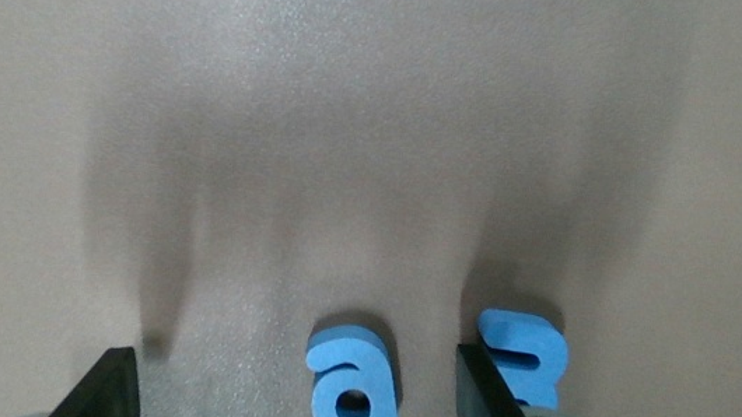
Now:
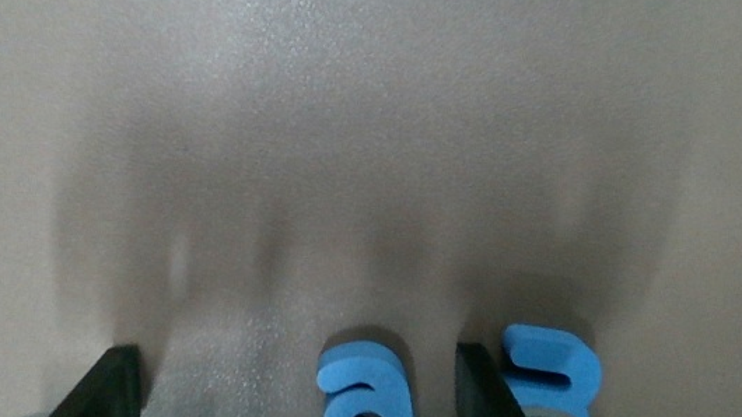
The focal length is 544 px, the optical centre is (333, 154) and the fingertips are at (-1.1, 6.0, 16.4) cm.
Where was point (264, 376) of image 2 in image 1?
[258, 357]
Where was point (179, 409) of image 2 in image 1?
[180, 388]
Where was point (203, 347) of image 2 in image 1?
[202, 331]
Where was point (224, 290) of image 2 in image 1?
[221, 278]
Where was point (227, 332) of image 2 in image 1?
[224, 317]
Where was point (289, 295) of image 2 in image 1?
[280, 283]
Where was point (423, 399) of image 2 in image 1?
[405, 378]
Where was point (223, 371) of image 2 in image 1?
[220, 353]
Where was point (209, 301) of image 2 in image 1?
[208, 288]
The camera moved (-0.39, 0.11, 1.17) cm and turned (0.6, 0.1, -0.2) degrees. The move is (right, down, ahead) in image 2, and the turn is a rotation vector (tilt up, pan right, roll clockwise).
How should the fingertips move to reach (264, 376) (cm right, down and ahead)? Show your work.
Match in image 1: (258, 357)
Lens distortion: small
Corrected for the turn = (258, 357) rotated by (-0.6, -0.1, 0.2) degrees = (256, 363)
Disparity in y = 363 - 376 = -13 px
Pixels from centre = 363 - 154 = 209 px
Depth = (focal length * move down - pixels from centre * move ahead) / disparity = (544 * 0.11 - 209 * 1.17) / (-13) = (59.84 - 244.53) / (-13) = -184.69 / (-13) = 14.2 cm
Right of the camera = (x - centre x) * depth / focal length = (264 - 333) * 14.2 / 544 = -1.8 cm
Down from the camera = (y - centre y) * depth / focal length = (376 - 154) * 14.2 / 544 = 5.8 cm
Offset = (right, down, depth) - fingertips = (-1.8, 5.8, 14.2) - (-1.1, 6.0, 16.4) = (-0.7, -0.2, -2.2) cm
Between the fingers? yes
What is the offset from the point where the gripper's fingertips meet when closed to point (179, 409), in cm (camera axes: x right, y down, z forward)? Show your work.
Match in image 1: (180, 388)
Lens distortion: small
Corrected for the turn = (180, 388) rotated by (-0.6, -0.1, 0.2) degrees = (177, 394)
Disparity in y = 394 - 409 = -15 px
Pixels from centre = 394 - 154 = 240 px
Depth = (focal length * move down - pixels from centre * move ahead) / disparity = (544 * 0.11 - 240 * 1.17) / (-15) = (59.84 - 280.8) / (-15) = -220.96 / (-15) = 14.7 cm
Right of the camera = (x - centre x) * depth / focal length = (179 - 333) * 14.7 / 544 = -4.2 cm
Down from the camera = (y - centre y) * depth / focal length = (409 - 154) * 14.7 / 544 = 6.9 cm
Offset = (right, down, depth) - fingertips = (-4.2, 6.9, 14.7) - (-1.1, 6.0, 16.4) = (-3.1, 0.9, -1.7) cm
Between the fingers? maybe
